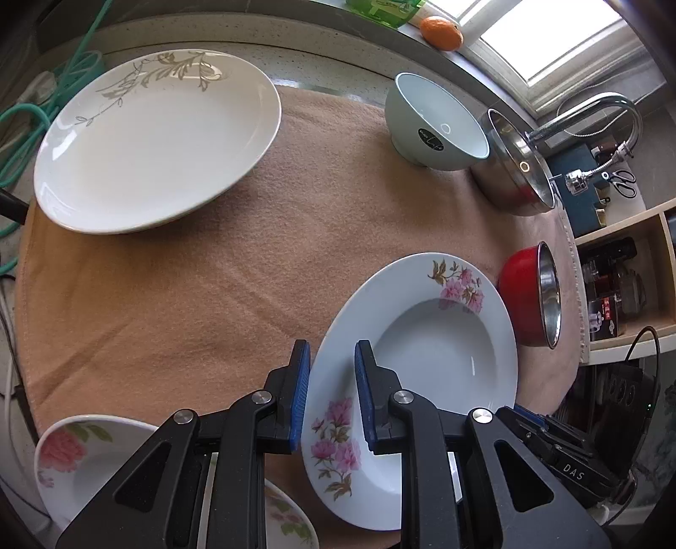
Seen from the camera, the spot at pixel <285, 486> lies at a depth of 12.0 centimeters.
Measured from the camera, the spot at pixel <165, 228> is 12.4 centimeters away.
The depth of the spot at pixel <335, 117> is 19.8 centimeters.
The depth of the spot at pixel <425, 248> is 19.8 centimeters.
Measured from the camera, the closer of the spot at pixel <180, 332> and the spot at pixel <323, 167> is the spot at pixel <180, 332>.
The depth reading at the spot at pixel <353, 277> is 16.7 centimeters.
